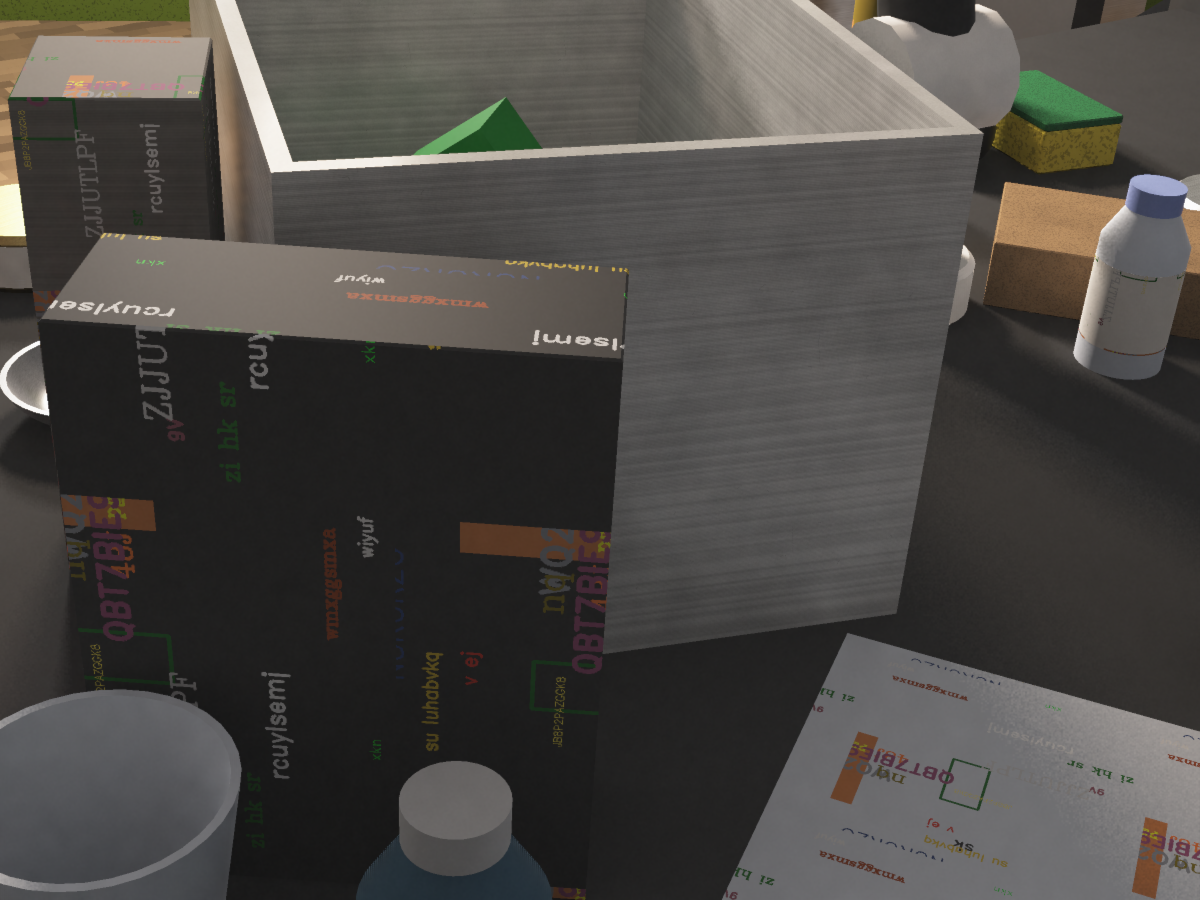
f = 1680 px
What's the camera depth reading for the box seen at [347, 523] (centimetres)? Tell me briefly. 50.1 centimetres or so.
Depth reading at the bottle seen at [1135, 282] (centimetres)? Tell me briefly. Depth: 90.4 centimetres.
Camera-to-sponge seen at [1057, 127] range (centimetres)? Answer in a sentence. I'd say 117.9 centimetres.
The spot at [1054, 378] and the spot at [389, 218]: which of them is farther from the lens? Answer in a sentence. The spot at [1054, 378] is deeper.
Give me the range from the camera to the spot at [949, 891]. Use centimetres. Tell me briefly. Depth: 59.1 centimetres.
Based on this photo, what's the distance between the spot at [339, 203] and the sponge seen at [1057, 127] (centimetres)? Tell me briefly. Close to 75.4 centimetres.
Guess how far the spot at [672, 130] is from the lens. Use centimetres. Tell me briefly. Estimated at 92.9 centimetres.
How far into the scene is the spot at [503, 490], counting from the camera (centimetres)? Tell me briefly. Depth: 49.3 centimetres.
